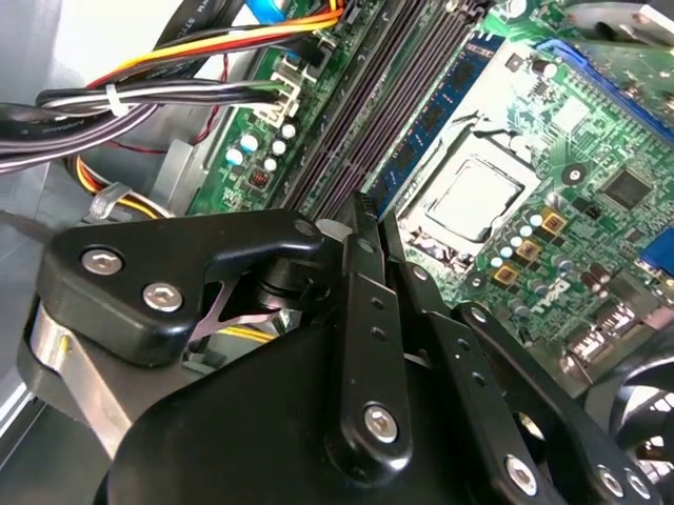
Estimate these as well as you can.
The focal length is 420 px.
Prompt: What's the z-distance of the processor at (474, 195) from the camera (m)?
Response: 0.203 meters

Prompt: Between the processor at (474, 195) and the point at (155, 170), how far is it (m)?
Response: 0.161 meters

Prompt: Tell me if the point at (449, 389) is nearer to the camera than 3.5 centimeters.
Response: no

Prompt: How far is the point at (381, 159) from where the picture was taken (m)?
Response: 0.195 meters

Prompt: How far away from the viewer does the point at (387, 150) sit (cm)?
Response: 19.3 centimeters

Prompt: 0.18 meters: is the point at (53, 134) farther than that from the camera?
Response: no

